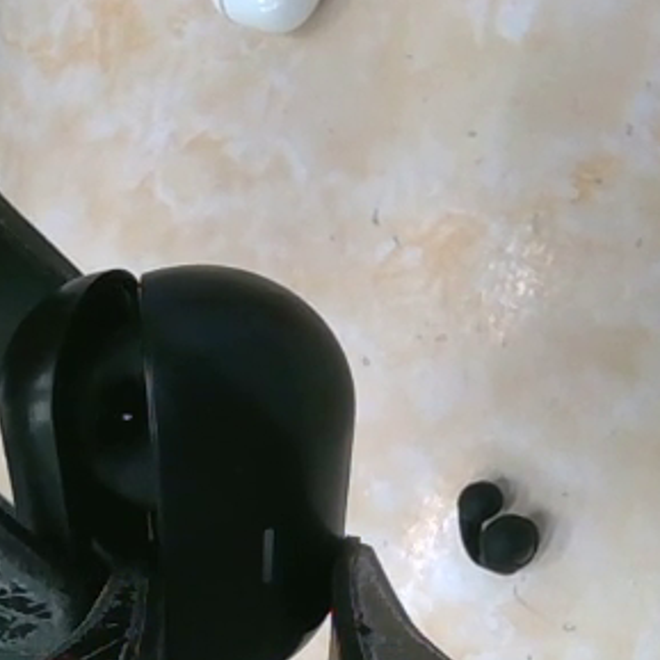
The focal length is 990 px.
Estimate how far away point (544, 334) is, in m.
0.278
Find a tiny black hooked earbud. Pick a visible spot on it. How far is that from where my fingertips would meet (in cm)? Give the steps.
Where the fingertips would meet: at (261, 563), depth ≈ 14.9 cm
Tiny black hooked earbud: at (498, 533), depth ≈ 27.6 cm
Forward = object depth - fingertip depth = 27.6 - 14.9 = 12.7 cm
Right of the fingertips ≈ 6.3 cm
Down from the fingertips ≈ 0.9 cm
Total distance = sqrt(forward^2 + right^2 + down^2) = sqrt(12.7^2 + 6.3^2 + 0.9^2) = 14.2 cm
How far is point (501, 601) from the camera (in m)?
0.288
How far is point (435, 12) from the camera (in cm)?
30.1
